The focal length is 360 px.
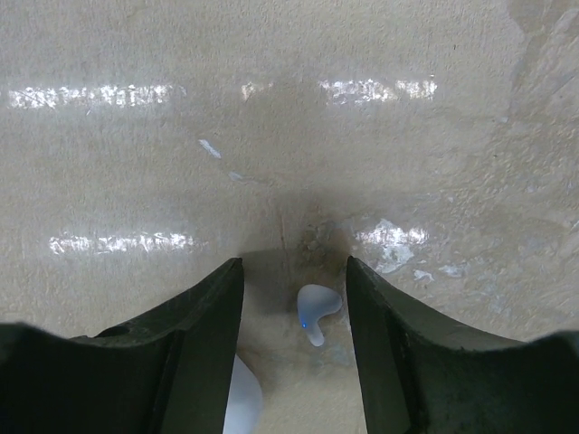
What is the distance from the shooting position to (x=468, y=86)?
134 mm

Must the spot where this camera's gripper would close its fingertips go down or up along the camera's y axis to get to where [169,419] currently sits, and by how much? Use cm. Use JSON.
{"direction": "down", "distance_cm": 2.1}

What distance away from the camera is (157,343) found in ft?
0.200

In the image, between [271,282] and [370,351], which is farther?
[271,282]

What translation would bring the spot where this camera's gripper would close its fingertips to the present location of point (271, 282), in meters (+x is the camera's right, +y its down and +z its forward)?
(-0.009, 0.008, 0.005)

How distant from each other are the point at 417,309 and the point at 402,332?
0.018 metres

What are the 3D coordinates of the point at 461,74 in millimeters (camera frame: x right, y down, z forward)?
(62, -56, 132)

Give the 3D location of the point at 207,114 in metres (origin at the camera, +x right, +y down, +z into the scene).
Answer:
(-0.034, -0.041, 0.134)

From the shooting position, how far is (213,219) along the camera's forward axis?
0.478ft

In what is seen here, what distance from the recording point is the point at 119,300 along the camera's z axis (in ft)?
0.508

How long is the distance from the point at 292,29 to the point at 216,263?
9.6 centimetres

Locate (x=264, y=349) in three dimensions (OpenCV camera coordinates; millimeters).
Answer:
(-15, 59, 164)

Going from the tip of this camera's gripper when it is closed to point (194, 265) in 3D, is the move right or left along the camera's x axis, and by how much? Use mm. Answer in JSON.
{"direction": "left", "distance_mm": 42}

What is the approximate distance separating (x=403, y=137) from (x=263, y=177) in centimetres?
5.7

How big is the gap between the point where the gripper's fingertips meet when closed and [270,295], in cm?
1.9

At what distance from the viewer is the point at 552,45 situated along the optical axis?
13.0cm

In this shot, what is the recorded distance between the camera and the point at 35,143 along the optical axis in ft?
0.443

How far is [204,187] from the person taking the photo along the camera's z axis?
142 mm

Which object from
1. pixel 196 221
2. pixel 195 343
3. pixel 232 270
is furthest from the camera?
pixel 196 221

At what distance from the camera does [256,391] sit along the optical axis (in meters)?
0.152

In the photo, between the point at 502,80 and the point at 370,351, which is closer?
the point at 370,351

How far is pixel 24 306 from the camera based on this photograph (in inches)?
6.07

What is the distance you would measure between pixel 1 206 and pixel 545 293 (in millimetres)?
236

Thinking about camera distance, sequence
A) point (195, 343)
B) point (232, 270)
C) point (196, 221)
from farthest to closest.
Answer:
point (196, 221) > point (232, 270) > point (195, 343)

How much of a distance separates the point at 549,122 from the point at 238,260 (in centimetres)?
13.4

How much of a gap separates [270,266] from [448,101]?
3.80 inches

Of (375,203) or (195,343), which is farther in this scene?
(375,203)
